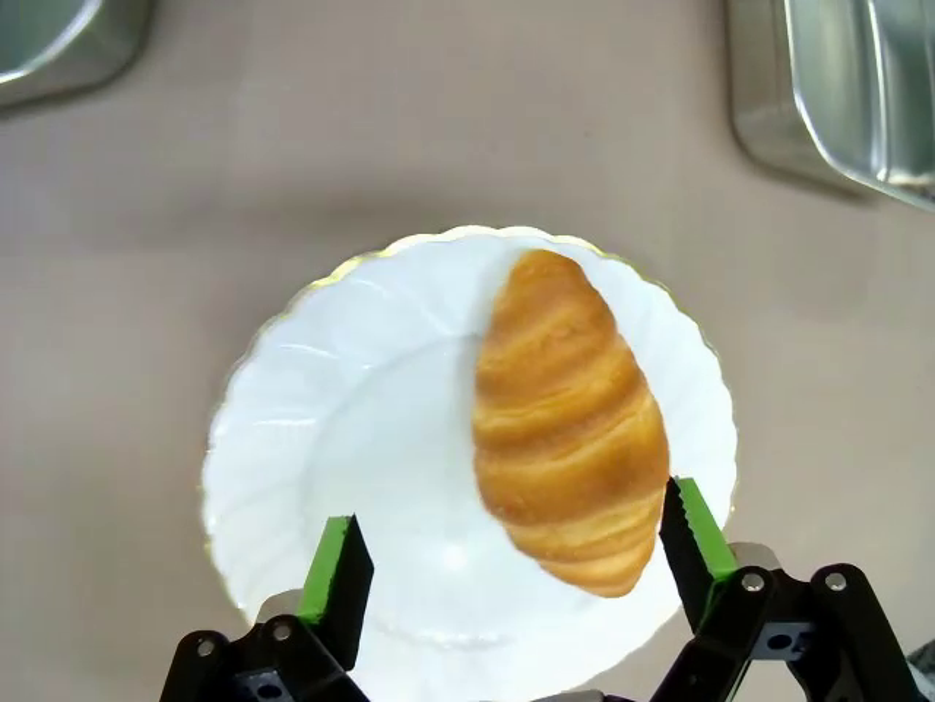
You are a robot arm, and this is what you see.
Query: width of the bread?
[A] 0.127 m [B] 0.034 m [C] 0.018 m [D] 0.066 m
Result: D
